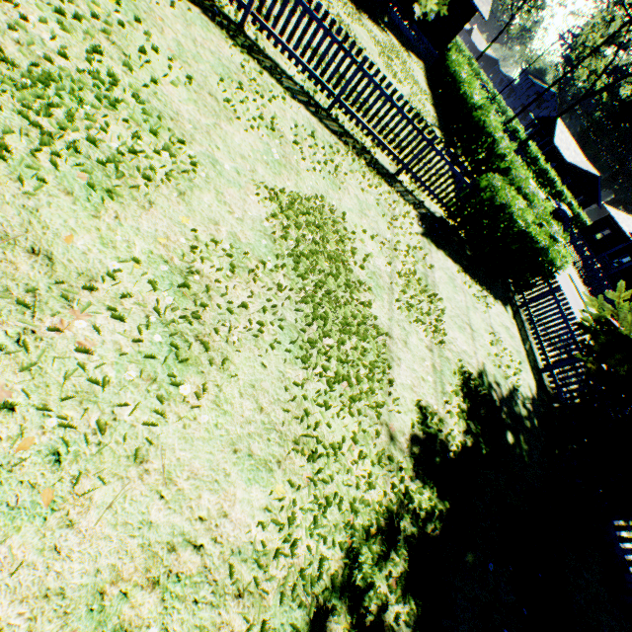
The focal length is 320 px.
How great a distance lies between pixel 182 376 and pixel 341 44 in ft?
26.1

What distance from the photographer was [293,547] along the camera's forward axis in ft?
8.93

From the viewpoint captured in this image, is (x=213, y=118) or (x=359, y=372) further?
(x=213, y=118)

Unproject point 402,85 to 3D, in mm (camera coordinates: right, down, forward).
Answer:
(4302, -11481, 15734)

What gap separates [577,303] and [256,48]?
72.5 ft

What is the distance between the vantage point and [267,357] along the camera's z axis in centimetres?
349

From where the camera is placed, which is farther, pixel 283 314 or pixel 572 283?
pixel 572 283

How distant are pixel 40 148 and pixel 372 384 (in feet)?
14.3

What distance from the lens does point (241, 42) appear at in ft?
21.8

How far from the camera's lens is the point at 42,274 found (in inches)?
99.3

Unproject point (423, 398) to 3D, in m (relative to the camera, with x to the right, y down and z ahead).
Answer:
(1.69, 1.30, 4.97)

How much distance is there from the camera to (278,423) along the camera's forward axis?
322 centimetres

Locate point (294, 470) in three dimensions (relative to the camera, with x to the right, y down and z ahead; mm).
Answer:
(-208, 1516, 3100)

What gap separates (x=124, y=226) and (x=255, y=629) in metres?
3.62

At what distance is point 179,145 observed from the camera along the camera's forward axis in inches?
162

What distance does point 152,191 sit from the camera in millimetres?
3541

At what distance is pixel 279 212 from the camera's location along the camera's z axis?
15.7ft

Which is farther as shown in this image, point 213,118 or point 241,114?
point 241,114

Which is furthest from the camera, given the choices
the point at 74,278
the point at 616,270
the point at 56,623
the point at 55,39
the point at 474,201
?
the point at 616,270

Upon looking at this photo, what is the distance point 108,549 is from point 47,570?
299 mm

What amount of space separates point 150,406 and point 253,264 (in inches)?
81.4

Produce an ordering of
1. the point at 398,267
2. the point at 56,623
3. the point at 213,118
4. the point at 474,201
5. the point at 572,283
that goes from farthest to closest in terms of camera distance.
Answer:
1. the point at 572,283
2. the point at 474,201
3. the point at 398,267
4. the point at 213,118
5. the point at 56,623

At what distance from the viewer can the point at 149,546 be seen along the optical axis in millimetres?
2188
